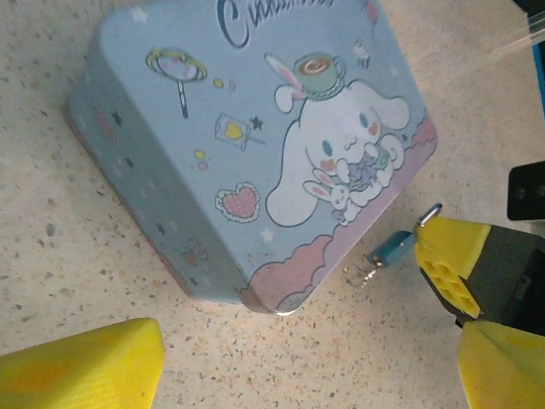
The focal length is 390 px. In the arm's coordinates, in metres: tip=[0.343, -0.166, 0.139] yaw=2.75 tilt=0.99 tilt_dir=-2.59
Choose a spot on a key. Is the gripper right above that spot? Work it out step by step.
Key: at (363, 274)
Where the gripper would land: (134, 321)
Gap right in the picture ≈ 0.165 m
Gap up in the picture ≈ 0.032 m
Picture right, in the arm's axes = (cos(yaw), sin(yaw)) = (cos(2.75), sin(2.75)) = (-0.924, 0.382)
Picture up, in the arm's axes = (-sin(yaw), cos(yaw)) = (-0.382, -0.924)
Move = gap right × picture right + gap up × picture up = 0.165 × (-0.924, 0.382) + 0.032 × (-0.382, -0.924) = (-0.165, 0.033) m
Goal = tip + move = (0.343, -0.166) + (-0.165, 0.033) = (0.178, -0.133) m
Length of the move = √((-0.165)² + 0.033²) = 0.168 m
Lined up (within 0.02 m)? 0.168 ≥ 0.02, so no
